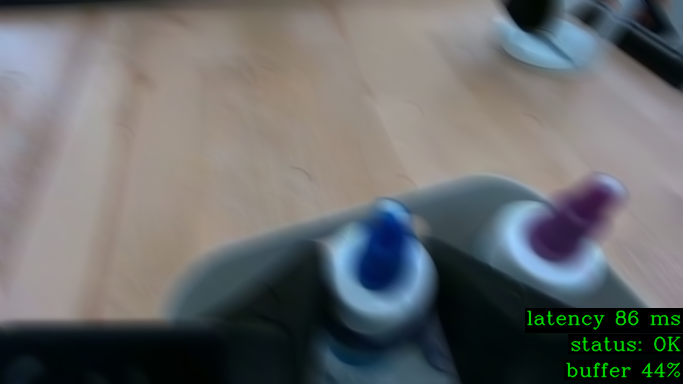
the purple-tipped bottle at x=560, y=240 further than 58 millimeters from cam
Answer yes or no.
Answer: Yes.
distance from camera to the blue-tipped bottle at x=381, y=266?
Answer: 81 millimeters.
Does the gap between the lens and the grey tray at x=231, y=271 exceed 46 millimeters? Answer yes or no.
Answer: Yes.
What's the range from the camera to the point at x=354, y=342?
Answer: 93 millimeters.
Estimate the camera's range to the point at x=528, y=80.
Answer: 328 millimeters.
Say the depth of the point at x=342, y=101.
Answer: 292 millimeters.
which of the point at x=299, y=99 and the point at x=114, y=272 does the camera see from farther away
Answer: The point at x=299, y=99.
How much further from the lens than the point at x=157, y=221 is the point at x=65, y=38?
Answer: 117 millimeters.
